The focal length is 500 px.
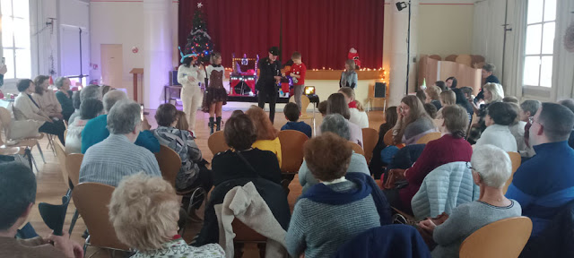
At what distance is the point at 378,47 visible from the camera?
47.8 ft

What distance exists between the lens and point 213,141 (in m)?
4.57

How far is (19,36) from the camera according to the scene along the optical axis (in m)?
10.8

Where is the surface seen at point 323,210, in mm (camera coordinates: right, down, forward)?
(160, 357, 2203)

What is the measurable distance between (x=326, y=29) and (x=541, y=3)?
19.6 feet

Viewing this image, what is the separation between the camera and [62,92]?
7.05 meters

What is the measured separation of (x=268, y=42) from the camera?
48.7 feet

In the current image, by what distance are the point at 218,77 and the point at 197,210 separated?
14.8 feet

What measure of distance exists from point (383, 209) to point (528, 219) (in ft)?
2.55

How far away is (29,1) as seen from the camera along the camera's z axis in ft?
36.4

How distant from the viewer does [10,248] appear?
166 centimetres

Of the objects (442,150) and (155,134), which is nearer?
(442,150)

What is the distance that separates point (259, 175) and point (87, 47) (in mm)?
12627

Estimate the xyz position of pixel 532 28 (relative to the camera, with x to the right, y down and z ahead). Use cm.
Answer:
(530, -218, 1081)

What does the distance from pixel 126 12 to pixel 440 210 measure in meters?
13.0

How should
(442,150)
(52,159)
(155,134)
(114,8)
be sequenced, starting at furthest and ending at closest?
(114,8) > (52,159) > (155,134) > (442,150)

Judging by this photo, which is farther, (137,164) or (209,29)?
(209,29)

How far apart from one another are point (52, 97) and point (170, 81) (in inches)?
275

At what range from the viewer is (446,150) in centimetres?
327

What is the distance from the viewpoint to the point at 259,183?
9.43 feet

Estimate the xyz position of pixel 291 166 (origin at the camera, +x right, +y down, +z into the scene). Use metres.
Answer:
(0.04, 0.34, 4.64)

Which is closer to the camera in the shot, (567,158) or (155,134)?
(567,158)

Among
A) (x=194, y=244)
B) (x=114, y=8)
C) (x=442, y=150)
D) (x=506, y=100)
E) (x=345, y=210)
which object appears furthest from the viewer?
(x=114, y=8)
